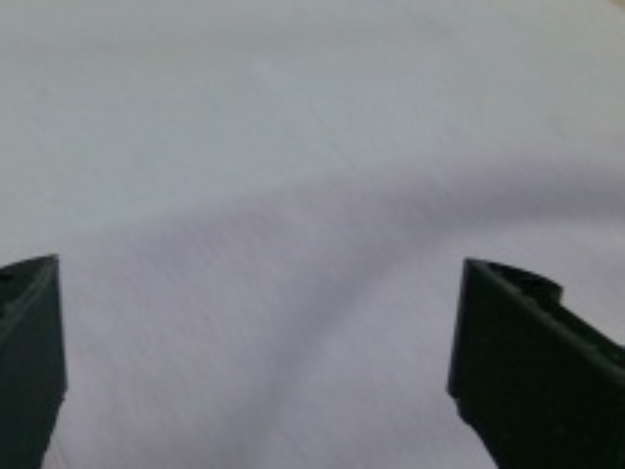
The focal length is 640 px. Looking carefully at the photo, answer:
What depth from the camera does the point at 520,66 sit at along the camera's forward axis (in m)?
0.383

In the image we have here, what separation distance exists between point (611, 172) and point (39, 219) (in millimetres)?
260

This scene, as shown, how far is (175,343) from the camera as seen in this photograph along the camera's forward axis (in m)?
0.173

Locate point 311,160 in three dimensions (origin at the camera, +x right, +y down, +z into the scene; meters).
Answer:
(-0.002, -0.029, 0.255)

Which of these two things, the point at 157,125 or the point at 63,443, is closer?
the point at 63,443

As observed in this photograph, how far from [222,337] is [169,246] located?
3.7cm

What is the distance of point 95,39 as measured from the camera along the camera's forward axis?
0.270 meters

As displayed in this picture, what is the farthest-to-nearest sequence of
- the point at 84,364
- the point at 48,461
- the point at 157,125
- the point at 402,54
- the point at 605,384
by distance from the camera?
the point at 402,54
the point at 157,125
the point at 84,364
the point at 48,461
the point at 605,384

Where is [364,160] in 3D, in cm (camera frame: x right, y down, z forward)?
(1.9, -2.9, 26.8)

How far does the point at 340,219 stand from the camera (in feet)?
0.772

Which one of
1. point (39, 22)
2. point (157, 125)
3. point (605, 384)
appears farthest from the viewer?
point (39, 22)

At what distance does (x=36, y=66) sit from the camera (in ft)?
0.801

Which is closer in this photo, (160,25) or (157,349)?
(157,349)

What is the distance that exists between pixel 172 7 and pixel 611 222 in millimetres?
220

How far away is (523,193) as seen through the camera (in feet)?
0.942

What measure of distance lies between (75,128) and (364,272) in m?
0.115

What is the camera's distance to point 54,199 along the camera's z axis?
19.6 centimetres

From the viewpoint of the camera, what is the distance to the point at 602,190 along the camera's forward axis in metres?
0.311

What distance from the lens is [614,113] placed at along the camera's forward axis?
37.4 centimetres

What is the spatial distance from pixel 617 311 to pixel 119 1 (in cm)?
24.9

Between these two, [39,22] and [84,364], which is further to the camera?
[39,22]

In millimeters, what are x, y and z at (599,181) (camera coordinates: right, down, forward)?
(126, -23, 316)

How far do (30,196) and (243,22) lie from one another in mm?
167
